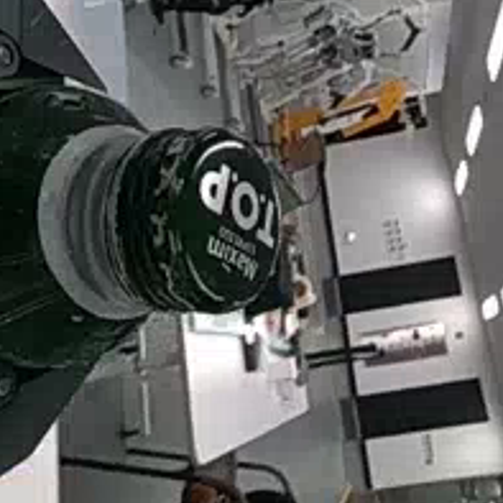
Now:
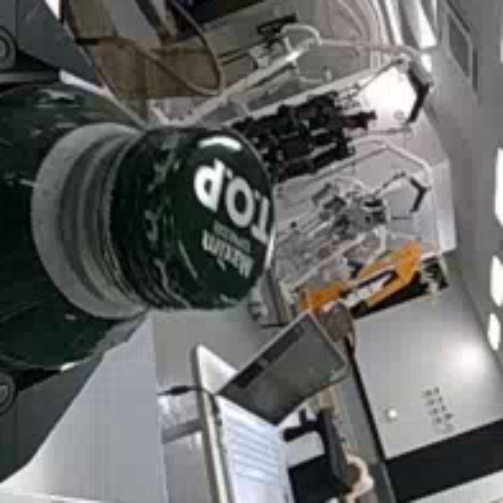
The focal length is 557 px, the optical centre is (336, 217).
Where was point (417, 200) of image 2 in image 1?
[408, 40]
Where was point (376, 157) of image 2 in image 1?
out of view
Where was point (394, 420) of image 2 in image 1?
[352, 242]
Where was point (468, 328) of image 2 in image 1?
[437, 170]
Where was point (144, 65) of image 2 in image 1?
out of view
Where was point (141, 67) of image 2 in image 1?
out of view
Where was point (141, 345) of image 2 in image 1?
hidden
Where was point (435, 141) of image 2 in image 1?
out of view
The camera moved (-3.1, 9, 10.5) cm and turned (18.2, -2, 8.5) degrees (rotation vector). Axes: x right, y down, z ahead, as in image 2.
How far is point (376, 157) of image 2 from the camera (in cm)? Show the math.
In image 1: out of view, so can't triangulate
Estimated depth ~ 491.7 cm
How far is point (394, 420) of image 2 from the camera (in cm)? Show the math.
In image 1: (352, 242)
Lens distortion: small
Corrected for the turn = (352, 242) rotated by (-18.2, 2, -8.5) degrees = (391, 423)
Parallax in x = 391 - 394 = -3 px, too small to triangulate
Estimated depth ~ 668.6 cm
